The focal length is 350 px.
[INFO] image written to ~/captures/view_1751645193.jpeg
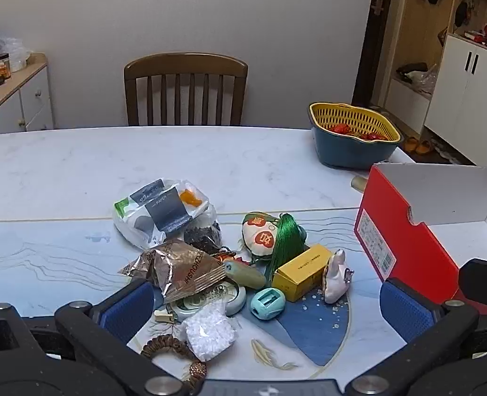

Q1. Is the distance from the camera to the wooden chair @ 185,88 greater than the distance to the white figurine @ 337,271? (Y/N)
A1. Y

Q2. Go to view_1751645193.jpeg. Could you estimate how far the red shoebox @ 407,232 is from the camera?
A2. approx. 35.8 centimeters

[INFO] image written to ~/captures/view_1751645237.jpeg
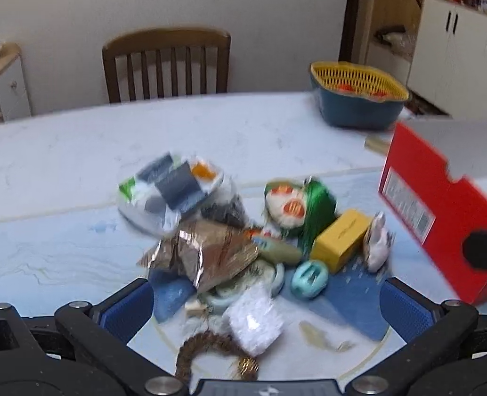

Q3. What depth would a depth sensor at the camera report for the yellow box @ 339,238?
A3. approx. 34.1 centimeters

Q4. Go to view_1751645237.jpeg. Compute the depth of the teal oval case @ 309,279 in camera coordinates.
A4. approx. 32.1 centimeters

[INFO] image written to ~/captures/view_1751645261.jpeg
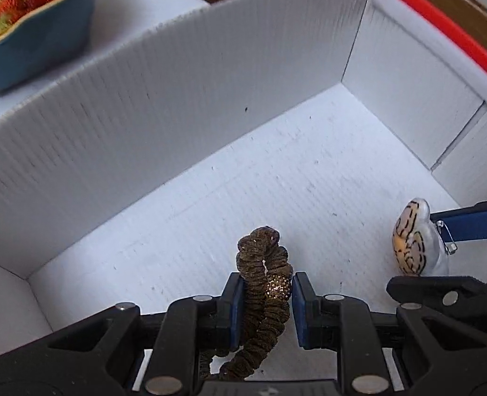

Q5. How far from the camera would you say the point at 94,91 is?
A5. approx. 14.0 centimeters

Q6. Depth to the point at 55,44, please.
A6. approx. 24.5 centimeters

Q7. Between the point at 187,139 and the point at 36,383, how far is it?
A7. approx. 16.9 centimeters

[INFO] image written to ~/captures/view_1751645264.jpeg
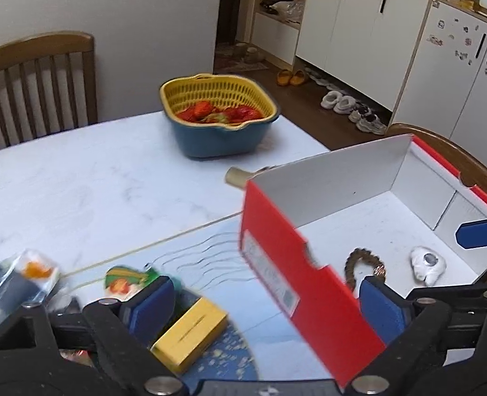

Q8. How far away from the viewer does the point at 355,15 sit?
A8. approx. 206.1 centimeters

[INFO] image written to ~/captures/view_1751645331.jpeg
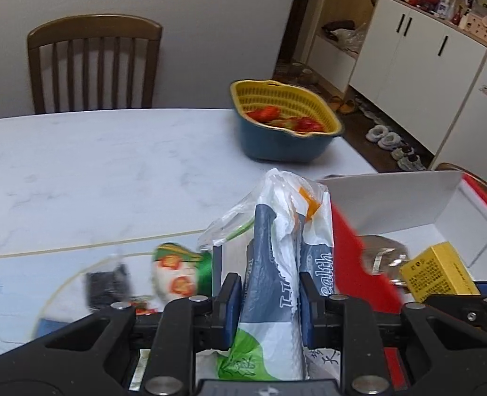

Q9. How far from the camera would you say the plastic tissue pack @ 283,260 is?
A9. approx. 12.4 centimeters

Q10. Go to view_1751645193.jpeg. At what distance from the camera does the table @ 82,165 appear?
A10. approx. 58.4 centimeters

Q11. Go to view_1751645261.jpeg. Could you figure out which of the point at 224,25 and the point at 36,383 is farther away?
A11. the point at 224,25

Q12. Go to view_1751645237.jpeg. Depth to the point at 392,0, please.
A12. approx. 269.4 centimeters

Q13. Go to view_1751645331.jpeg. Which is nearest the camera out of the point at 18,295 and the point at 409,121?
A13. the point at 18,295

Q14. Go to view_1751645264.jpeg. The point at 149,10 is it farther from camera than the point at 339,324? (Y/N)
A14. Y

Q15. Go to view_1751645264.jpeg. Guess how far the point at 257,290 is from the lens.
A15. approx. 38.3 centimeters

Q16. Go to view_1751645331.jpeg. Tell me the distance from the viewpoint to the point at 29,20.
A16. approx. 90.9 centimeters

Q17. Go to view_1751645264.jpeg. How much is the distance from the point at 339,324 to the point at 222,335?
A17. approx. 12.3 centimeters

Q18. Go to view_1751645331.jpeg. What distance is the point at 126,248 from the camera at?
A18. approx. 38.3 centimeters

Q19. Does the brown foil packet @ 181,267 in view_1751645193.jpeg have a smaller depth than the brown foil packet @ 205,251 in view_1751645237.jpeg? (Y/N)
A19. N

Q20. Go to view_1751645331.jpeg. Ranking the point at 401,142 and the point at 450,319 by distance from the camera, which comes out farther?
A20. the point at 401,142

